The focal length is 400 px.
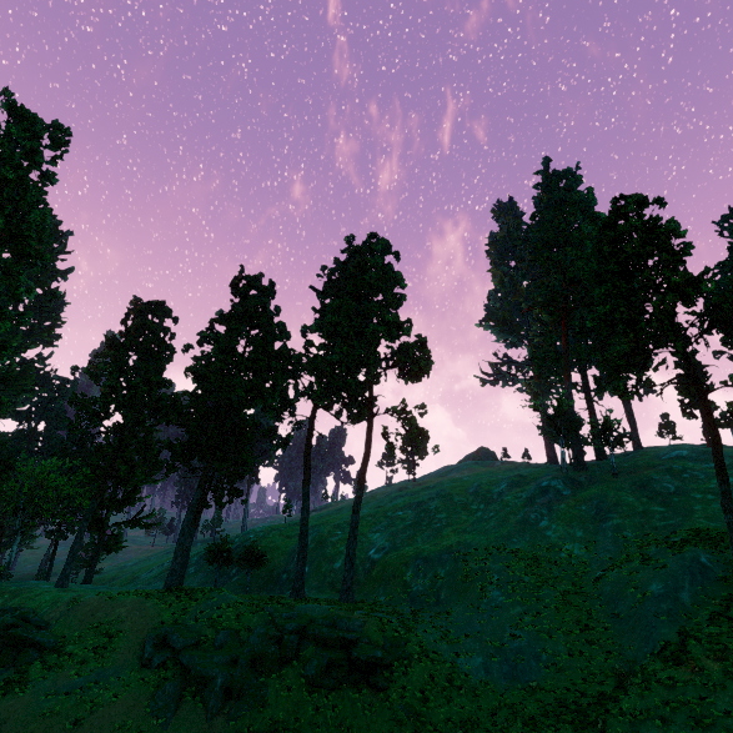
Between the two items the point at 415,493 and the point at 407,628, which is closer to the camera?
the point at 407,628

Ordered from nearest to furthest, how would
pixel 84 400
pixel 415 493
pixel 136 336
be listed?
pixel 84 400, pixel 136 336, pixel 415 493

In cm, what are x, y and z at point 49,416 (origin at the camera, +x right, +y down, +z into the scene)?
(-5317, 833, 6887)

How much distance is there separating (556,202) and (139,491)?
72.4 meters

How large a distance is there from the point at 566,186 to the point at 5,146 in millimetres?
69767

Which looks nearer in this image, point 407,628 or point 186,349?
point 407,628

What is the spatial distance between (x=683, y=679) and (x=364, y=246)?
1559 inches

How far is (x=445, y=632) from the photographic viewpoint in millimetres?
26234

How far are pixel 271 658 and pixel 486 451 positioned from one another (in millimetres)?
61272

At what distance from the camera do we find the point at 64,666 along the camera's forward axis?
2369cm

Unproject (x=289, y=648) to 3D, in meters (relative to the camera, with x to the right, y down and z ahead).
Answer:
(-4.32, 15.90, 22.92)

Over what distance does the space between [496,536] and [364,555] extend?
13656mm

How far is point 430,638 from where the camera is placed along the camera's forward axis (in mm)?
25199

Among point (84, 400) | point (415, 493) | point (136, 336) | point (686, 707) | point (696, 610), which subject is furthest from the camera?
point (415, 493)

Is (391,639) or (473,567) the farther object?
(473,567)

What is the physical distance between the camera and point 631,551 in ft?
95.6

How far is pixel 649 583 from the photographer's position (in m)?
23.7

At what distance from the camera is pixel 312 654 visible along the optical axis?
74.7 feet

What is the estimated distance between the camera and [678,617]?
818 inches

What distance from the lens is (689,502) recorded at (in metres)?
33.4

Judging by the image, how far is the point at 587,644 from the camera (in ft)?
74.7

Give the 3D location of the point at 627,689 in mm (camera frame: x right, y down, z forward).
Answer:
(11699, 14440, 17750)

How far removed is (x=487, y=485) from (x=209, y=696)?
3810cm
